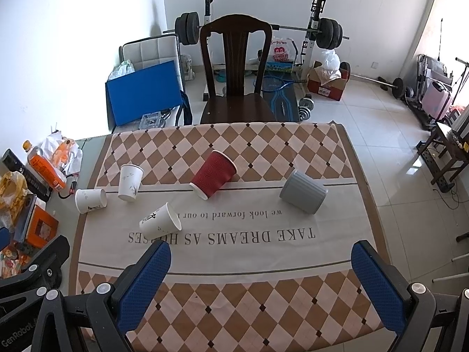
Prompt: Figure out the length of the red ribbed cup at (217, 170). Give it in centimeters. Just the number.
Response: 12.4

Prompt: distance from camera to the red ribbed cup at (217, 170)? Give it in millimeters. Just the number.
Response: 538

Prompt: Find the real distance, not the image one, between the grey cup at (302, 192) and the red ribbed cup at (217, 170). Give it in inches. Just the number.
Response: 8.7

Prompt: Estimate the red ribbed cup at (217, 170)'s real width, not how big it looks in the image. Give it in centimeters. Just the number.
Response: 7.3

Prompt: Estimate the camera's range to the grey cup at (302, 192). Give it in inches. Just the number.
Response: 20.5

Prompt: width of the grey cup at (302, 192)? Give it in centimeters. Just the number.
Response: 10.4

